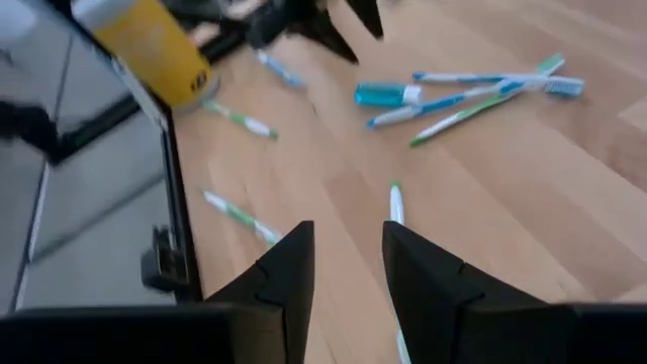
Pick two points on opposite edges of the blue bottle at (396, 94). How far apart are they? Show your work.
Physical span: about 8.8 cm
Endpoints: (355, 94), (422, 94)
Span in pixels = 422 - 355 = 67 px
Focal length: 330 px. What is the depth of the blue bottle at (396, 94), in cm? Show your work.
Depth = focal length * physical span / span in pixels = 330 * 8.8 / 67 = 43.3 cm
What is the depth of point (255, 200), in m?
0.435
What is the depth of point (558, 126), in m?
0.331
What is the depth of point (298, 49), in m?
0.585
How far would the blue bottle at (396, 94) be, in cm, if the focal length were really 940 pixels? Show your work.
Depth = focal length * physical span / span in pixels = 940 * 8.8 / 67 = 123.5 cm
